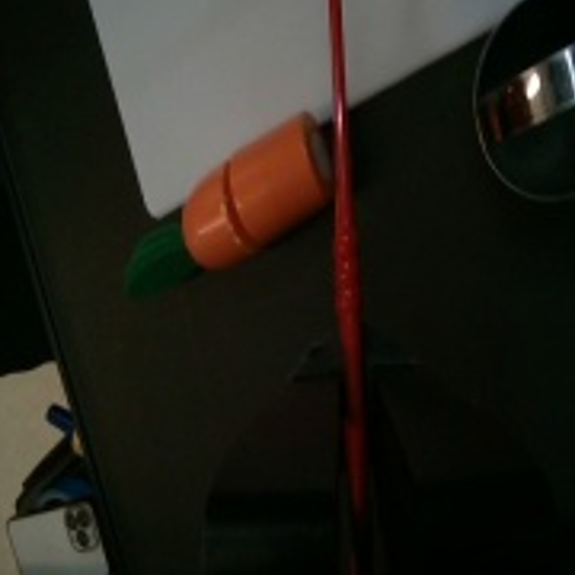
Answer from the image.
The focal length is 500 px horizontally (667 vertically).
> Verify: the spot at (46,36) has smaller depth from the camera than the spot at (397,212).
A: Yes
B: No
B
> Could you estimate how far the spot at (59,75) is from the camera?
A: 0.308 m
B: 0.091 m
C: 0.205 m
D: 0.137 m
A
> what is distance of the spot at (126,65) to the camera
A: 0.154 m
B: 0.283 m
B
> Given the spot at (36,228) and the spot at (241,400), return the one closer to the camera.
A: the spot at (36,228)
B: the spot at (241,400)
B
